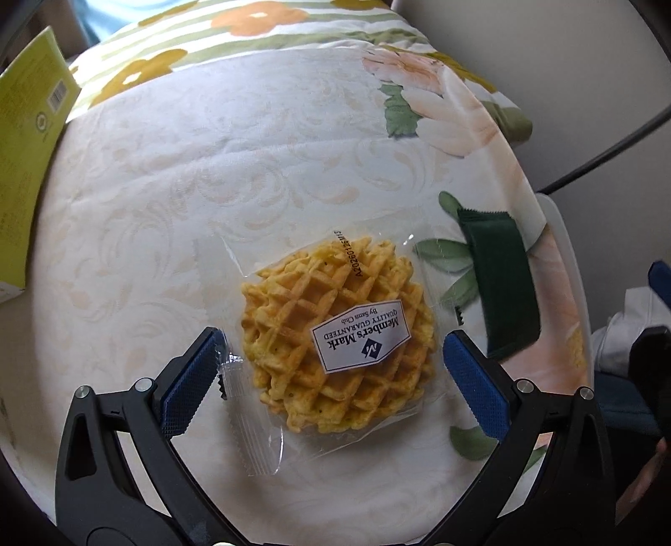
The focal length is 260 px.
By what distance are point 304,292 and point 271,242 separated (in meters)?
0.045

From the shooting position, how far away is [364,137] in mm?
157

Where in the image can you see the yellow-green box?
(25, 139)

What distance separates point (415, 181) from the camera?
152 mm

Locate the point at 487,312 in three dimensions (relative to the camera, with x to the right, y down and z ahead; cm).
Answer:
(8.8, 3.2, 12.9)

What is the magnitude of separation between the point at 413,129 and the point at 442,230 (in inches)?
3.19

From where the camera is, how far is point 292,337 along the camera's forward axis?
0.087 m

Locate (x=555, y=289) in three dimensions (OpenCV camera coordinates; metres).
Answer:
(0.143, 0.021, 0.122)

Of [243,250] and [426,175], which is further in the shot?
[426,175]

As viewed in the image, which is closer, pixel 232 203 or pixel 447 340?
pixel 447 340

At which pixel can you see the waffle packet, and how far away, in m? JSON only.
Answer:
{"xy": [336, 336], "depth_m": 0.088}

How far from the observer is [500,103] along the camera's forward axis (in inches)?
14.32

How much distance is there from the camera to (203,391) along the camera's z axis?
0.261 feet

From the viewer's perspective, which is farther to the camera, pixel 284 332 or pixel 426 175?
pixel 426 175

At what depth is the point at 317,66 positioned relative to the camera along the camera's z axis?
0.176 metres

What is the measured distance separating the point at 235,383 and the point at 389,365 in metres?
0.071

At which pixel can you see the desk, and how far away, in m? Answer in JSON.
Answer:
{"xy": [168, 189], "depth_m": 0.128}

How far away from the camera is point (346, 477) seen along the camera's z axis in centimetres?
9.6

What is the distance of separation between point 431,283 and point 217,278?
112 mm

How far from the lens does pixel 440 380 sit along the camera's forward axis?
0.386 feet

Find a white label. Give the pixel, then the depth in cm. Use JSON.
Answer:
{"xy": [361, 342], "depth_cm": 8.9}
